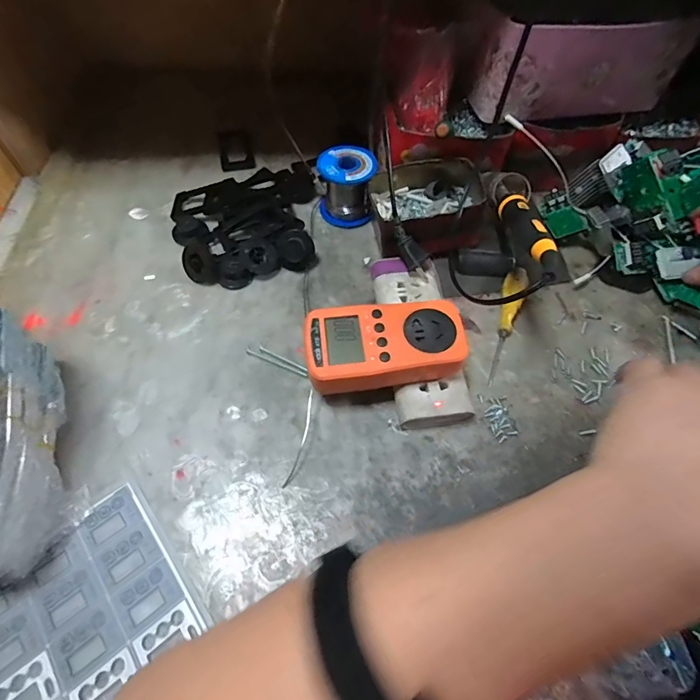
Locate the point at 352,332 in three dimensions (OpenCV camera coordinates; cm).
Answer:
(0.2, -1.4, 33.9)

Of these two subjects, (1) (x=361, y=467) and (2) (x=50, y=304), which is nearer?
(1) (x=361, y=467)

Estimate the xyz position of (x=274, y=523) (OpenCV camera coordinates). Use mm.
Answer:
(-58, 132, 319)

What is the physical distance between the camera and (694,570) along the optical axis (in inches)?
5.86

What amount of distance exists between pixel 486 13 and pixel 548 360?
0.327 metres

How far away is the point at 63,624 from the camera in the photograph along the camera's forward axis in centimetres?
28.3

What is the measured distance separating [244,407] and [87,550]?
0.495ft

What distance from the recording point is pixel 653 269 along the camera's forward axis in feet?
1.434

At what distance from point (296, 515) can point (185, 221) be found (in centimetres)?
33.5

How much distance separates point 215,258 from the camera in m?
0.440

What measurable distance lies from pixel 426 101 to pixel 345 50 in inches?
9.42

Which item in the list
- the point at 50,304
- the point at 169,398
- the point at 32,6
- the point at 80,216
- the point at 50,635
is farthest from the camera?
the point at 32,6

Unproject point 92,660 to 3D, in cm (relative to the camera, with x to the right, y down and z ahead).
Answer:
(-16.7, 20.2, 27.1)

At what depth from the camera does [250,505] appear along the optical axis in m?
0.325

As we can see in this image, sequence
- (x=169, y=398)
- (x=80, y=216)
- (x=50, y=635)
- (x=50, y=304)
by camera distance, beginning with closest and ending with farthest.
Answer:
(x=50, y=635), (x=169, y=398), (x=50, y=304), (x=80, y=216)

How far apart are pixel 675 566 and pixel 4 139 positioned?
677 mm

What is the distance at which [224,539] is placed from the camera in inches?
12.32

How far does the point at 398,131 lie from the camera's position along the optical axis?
0.435 meters

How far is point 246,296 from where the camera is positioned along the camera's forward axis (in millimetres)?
427

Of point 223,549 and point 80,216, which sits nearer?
point 223,549

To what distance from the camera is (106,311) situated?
41.2cm

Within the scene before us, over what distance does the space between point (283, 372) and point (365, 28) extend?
0.488m

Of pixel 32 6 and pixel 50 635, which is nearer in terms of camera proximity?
pixel 50 635
